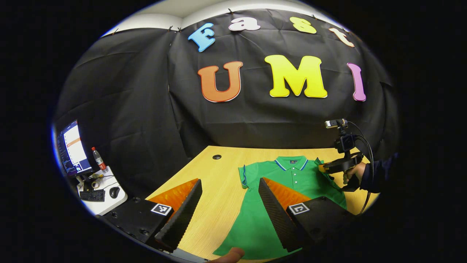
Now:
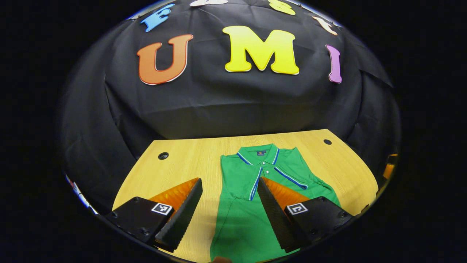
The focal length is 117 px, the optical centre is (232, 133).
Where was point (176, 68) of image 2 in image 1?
[233, 90]
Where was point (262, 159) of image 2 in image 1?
[293, 165]
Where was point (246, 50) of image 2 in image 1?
[284, 78]
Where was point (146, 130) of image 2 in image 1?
[203, 137]
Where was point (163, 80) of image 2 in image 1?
[223, 100]
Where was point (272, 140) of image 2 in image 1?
[304, 153]
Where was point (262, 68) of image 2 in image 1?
[297, 94]
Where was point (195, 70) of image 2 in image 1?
[247, 93]
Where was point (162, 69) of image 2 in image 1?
[221, 90]
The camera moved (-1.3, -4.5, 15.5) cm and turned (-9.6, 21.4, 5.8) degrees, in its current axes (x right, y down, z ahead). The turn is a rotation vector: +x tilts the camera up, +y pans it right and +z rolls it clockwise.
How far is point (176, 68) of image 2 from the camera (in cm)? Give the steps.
In image 1: (233, 90)
Lens distortion: too large to triangulate
Estimated depth: about 40.6 cm
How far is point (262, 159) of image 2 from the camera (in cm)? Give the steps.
In image 1: (293, 165)
Lens distortion: too large to triangulate
Estimated depth: about 42.9 cm
